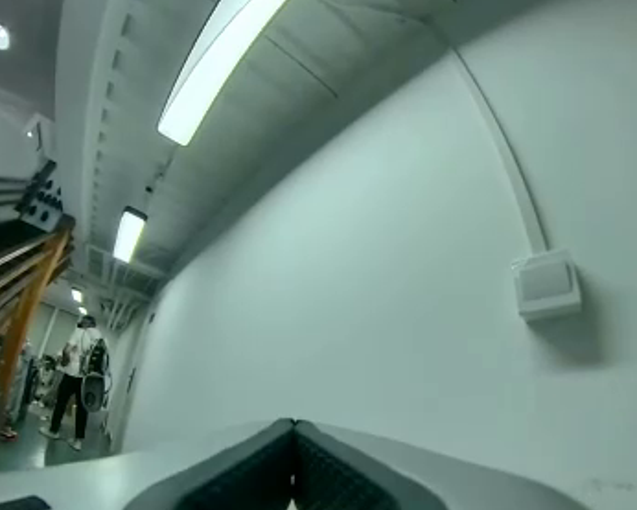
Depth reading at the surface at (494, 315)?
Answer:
396mm
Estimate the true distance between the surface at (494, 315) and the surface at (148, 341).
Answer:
3124mm
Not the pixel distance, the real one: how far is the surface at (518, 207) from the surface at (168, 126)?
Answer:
1403mm
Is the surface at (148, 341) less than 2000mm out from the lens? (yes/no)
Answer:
no
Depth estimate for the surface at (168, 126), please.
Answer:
1187mm
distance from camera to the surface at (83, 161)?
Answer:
1584mm
